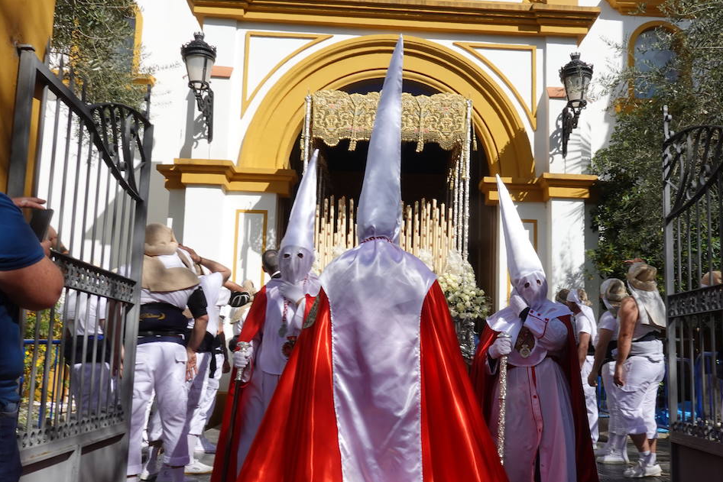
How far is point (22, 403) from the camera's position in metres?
4.41

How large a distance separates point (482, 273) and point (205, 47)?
16.7 ft

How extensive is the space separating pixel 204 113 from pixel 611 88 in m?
6.10

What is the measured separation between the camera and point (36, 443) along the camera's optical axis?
348 cm

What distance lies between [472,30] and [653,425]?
6.40m

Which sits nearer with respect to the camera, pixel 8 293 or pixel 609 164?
pixel 8 293

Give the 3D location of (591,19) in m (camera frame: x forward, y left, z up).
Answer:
(10.59, -3.26, 3.14)

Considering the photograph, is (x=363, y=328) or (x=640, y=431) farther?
(x=640, y=431)

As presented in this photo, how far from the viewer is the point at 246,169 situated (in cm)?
1035

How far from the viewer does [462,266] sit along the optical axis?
30.1ft

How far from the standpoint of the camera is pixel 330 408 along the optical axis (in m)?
3.33

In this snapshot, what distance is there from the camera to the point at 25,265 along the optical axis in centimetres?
222

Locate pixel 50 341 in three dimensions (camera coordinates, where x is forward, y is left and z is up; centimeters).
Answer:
(349, 140, -46)

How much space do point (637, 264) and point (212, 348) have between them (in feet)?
12.3

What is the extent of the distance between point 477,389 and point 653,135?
23.7ft

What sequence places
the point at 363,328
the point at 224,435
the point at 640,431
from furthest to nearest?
the point at 640,431 → the point at 224,435 → the point at 363,328

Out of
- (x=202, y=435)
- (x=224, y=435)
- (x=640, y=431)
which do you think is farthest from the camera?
(x=202, y=435)

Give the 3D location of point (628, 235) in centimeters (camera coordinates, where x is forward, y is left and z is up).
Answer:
(1014, -368, 8)

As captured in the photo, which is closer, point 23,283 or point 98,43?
point 23,283

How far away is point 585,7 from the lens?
10.6m

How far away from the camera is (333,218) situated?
398 inches

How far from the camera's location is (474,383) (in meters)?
4.66

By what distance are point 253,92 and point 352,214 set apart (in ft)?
7.67
